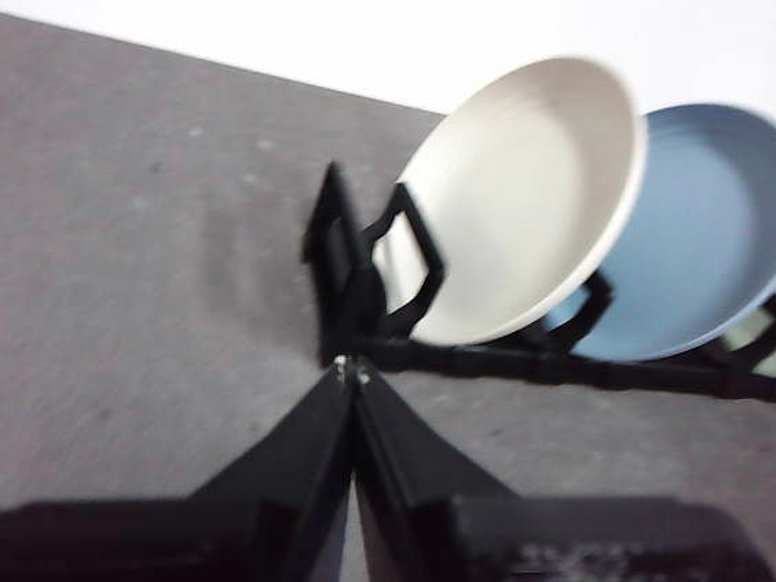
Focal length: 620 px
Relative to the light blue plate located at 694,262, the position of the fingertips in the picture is lower.
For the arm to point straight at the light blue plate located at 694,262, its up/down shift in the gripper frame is 8 centimetres down.
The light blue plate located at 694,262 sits 37 centimetres from the gripper's fingertips.
